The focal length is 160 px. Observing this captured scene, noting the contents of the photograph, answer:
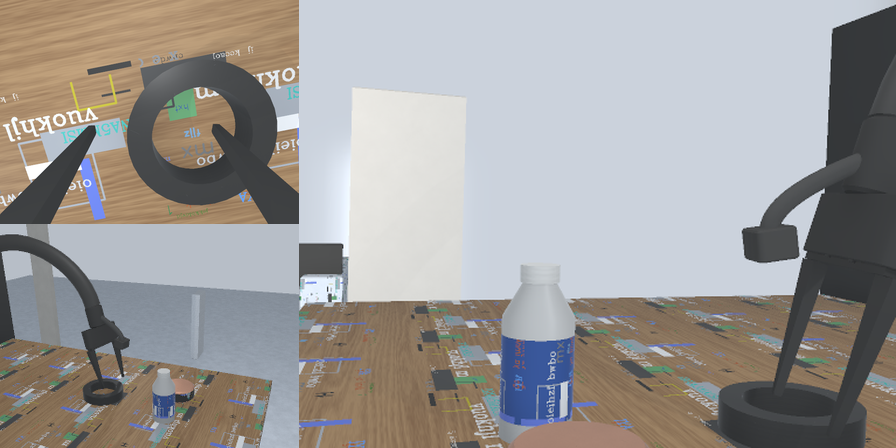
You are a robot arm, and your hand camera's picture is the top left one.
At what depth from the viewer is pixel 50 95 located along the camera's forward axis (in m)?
0.137

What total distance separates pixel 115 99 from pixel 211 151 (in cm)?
9.9

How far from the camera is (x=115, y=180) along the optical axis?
0.493 feet

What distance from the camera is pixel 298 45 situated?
0.134 metres

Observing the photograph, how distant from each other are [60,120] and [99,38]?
0.077 metres

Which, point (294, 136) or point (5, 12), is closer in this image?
point (5, 12)

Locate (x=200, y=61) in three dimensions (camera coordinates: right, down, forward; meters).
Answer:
(0.035, -0.035, 0.111)

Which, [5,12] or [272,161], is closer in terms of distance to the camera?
[5,12]

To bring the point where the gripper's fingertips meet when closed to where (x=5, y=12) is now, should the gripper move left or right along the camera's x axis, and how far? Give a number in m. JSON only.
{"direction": "left", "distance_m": 0.116}

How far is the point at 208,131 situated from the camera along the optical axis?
5.68 inches

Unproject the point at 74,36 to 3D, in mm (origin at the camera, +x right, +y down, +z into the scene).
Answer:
(-60, -61, 129)

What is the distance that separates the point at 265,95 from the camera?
11.6cm

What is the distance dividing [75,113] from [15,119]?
0.052 metres

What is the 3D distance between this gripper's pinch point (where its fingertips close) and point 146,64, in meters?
0.055

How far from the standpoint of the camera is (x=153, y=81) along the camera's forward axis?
0.113 meters

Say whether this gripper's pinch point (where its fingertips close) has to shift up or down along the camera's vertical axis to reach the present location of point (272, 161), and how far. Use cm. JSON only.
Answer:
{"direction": "down", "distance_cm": 3.4}

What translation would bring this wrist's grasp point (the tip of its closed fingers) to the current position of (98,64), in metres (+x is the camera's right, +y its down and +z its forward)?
(-0.045, -0.051, 0.017)

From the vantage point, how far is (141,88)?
0.137 metres

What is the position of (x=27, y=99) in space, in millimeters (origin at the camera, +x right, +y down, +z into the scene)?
(-104, -11, 137)

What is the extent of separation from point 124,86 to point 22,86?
0.085 meters

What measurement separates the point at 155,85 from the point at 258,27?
10.0cm

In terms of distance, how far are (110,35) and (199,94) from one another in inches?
3.49

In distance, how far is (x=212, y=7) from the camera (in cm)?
12.8

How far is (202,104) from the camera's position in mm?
140
